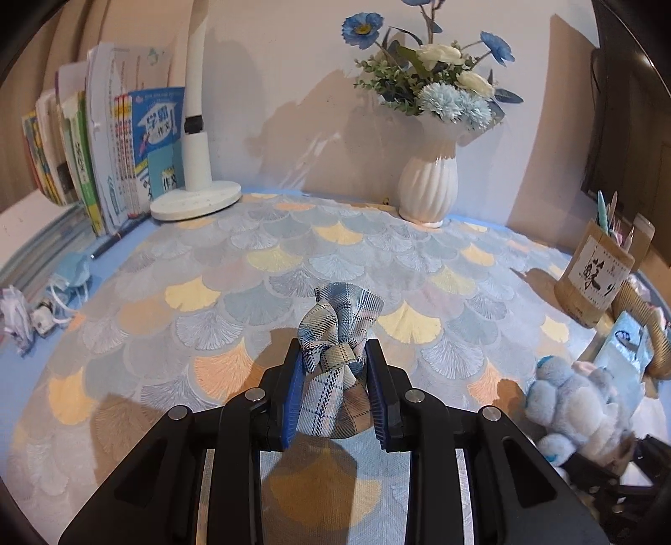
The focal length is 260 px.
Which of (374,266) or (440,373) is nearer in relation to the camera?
(440,373)

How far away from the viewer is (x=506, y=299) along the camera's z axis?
24.4 centimetres

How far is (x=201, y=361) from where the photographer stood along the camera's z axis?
0.497ft

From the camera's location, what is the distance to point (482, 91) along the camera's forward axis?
0.227 meters

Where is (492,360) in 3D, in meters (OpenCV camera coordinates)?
(0.132, 0.067, 0.176)

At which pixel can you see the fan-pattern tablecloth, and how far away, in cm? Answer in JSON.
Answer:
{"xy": [260, 259], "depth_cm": 24.8}

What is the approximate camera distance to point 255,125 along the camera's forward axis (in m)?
0.369

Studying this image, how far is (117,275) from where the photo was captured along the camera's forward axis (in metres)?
0.201

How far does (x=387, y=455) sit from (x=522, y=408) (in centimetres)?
11.6

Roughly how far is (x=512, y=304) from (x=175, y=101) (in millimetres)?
585

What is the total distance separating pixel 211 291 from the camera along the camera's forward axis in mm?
205

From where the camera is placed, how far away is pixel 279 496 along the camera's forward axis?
94mm

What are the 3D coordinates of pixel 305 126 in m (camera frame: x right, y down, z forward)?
(-0.045, -0.254, 0.372)

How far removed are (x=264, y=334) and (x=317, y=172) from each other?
333 millimetres

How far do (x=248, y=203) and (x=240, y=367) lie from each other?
27.4 centimetres

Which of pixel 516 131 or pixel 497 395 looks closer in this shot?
pixel 497 395

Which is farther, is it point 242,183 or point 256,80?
point 242,183

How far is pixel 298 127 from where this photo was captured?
0.373 metres
